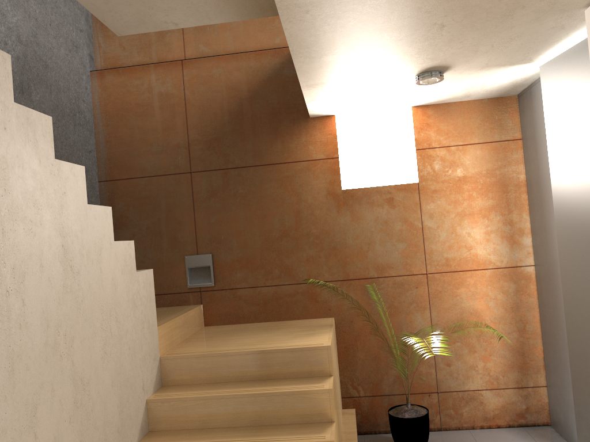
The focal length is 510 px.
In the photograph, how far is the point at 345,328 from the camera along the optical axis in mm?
4017

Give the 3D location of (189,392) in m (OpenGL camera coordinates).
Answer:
(-0.61, -0.99, -2.95)

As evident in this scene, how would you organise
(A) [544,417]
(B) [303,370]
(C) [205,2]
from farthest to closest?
(A) [544,417]
(B) [303,370]
(C) [205,2]

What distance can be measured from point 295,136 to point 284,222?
70cm

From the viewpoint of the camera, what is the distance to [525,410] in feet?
12.7

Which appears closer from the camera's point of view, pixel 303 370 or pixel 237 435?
pixel 237 435

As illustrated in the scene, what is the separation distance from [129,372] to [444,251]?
246 cm

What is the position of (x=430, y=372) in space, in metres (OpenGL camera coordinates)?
(1.05, -1.17, -3.95)

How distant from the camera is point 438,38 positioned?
259 cm

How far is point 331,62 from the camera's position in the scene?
2.81 meters

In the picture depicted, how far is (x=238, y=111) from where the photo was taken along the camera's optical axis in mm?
4139

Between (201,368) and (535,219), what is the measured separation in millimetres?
2605

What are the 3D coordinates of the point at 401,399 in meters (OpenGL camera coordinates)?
(0.83, -1.39, -3.96)

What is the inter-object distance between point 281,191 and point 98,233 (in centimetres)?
183

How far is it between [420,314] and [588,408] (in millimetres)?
1301

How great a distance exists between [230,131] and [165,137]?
1.79ft

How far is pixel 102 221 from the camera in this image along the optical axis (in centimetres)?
255

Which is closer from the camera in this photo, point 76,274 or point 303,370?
point 76,274

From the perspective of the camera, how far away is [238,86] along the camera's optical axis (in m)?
4.14

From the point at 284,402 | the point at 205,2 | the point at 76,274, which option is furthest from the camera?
the point at 284,402

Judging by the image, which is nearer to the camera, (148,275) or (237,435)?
(237,435)

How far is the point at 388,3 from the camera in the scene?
213 cm

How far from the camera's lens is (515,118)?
3928 millimetres
